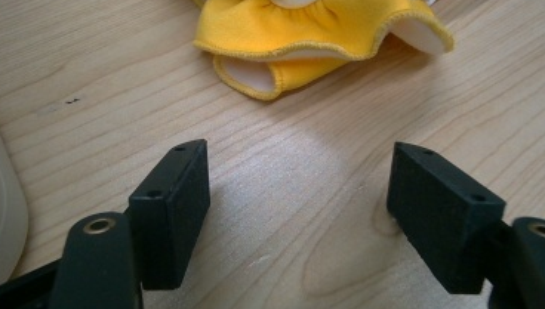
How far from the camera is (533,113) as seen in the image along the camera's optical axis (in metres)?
0.128

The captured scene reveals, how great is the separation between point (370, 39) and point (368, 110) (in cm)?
3.4

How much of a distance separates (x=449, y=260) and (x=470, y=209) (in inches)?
0.54

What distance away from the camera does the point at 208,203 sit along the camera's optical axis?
0.105 meters

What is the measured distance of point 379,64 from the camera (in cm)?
13.8

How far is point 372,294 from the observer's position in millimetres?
95

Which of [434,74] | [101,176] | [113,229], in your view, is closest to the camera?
[113,229]

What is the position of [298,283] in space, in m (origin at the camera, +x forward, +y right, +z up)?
(0.096, 0.008, -0.038)

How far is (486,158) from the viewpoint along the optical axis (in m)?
0.118

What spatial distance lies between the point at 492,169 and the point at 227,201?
9.5 cm

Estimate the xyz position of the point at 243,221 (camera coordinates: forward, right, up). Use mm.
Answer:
(105, -9, -22)

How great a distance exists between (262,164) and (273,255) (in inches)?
1.23

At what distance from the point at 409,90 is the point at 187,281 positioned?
0.109 meters

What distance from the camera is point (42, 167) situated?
0.112 m

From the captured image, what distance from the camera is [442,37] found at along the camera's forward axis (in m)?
0.106

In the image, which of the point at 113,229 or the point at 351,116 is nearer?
the point at 113,229

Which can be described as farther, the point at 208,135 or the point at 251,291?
the point at 208,135

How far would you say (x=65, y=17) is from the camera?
0.150m

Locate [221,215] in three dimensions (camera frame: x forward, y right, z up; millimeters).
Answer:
(105, -17, -20)

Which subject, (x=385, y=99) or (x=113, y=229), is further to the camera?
(x=385, y=99)

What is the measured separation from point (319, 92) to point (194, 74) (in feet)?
0.172

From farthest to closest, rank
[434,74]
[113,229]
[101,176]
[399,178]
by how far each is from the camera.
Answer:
1. [434,74]
2. [101,176]
3. [399,178]
4. [113,229]

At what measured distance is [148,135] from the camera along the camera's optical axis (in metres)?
0.120
